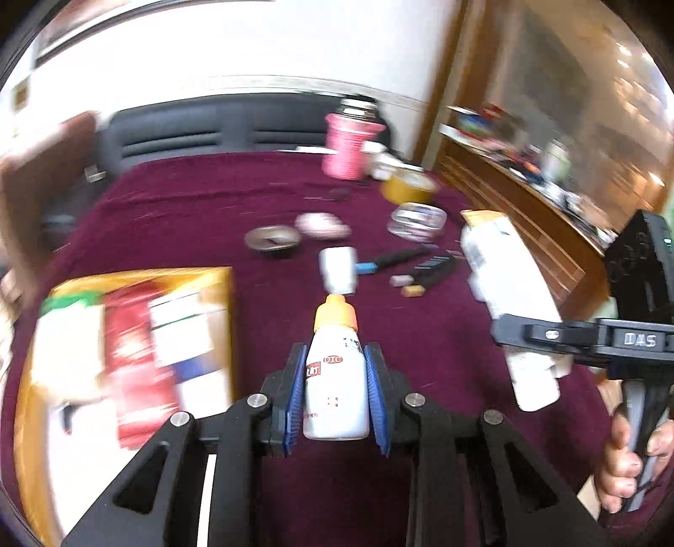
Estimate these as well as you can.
Euclidean distance the yellow box at (127,379) to the maroon tablecloth at (190,202) = 34.0 centimeters
camera distance difference the yellow-banded jar at (409,185) vs the yellow box at (127,379) = 33.3 centimeters
the small white container at (339,269) distance to camera = 31.1 centimeters
farther target (the dark shallow dish at (274,240), the pink ribbed tumbler at (350,145)) = The pink ribbed tumbler
lens-to-maroon tablecloth at (190,202) distance = 39.4 centimeters
which nearer the spot at (493,257) or the spot at (128,196) = The spot at (493,257)
Euclidean the dark shallow dish at (274,240)–the small white container at (339,269) = 10.1 centimeters
